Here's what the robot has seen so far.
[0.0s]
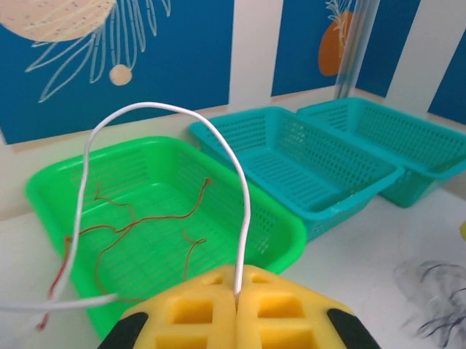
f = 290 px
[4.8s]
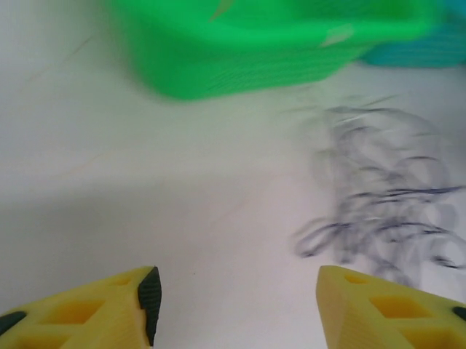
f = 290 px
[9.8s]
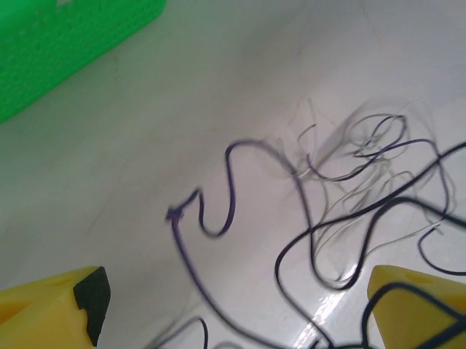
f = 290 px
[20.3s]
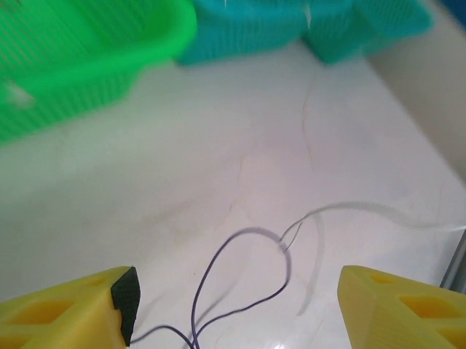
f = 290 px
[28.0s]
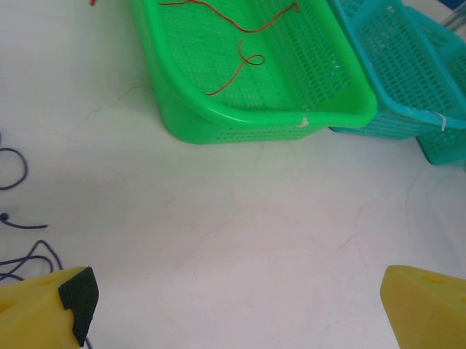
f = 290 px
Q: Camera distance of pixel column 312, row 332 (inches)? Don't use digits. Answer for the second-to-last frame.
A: Ten inches.
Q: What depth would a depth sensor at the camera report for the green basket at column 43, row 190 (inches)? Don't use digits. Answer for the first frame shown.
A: Sixteen inches.
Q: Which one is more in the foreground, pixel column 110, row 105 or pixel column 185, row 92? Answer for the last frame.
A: Pixel column 185, row 92.
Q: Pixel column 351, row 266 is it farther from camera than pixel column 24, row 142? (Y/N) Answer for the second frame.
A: Y.
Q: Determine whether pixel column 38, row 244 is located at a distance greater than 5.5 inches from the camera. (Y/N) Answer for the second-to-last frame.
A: Y.
